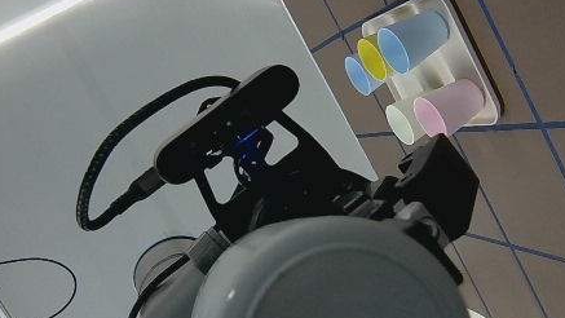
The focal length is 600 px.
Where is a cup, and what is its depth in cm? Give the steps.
Location: (406, 42)
Opposite edges: (384, 56), (443, 19)
Span in pixels = sqrt((443 - 384)**2 + (56 - 19)**2) = 70 px
Real span ~ 10.0 cm
Depth = focal length * real span / span in pixels = 600 * 10.0 / 70 = 85.7 cm
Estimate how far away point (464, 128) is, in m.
1.001
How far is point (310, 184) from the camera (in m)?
0.288
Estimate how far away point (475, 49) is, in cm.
85.8
